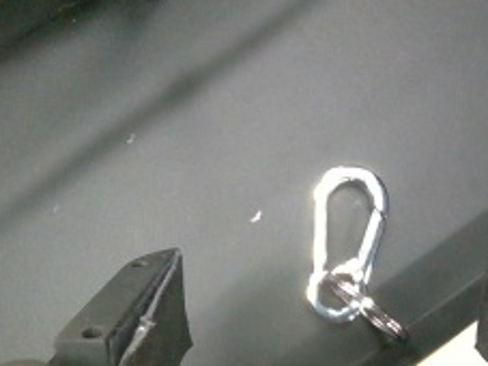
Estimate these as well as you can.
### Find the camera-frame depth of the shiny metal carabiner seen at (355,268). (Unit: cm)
14.9 centimeters.

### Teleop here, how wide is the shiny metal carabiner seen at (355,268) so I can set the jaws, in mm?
20 millimeters.

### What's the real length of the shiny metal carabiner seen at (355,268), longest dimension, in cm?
4.9 centimeters.

